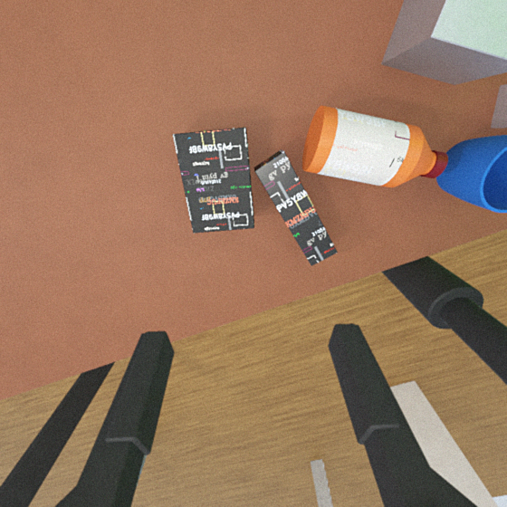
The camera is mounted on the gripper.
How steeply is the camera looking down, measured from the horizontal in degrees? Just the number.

64

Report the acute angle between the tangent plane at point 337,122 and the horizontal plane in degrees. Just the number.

35

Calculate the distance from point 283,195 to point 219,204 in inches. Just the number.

3

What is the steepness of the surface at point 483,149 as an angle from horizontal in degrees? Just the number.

88

